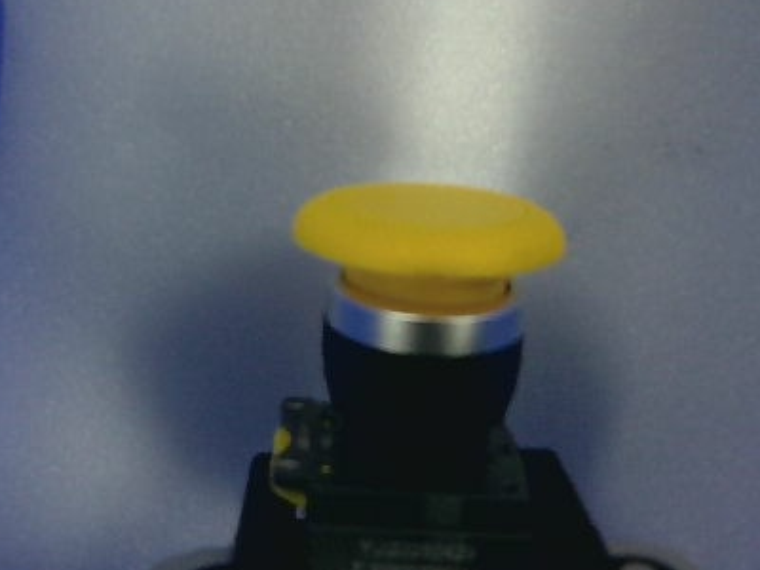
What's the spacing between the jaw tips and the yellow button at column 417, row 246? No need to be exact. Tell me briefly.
The distance separating the yellow button at column 417, row 246 from the fingertips is 6 centimetres.
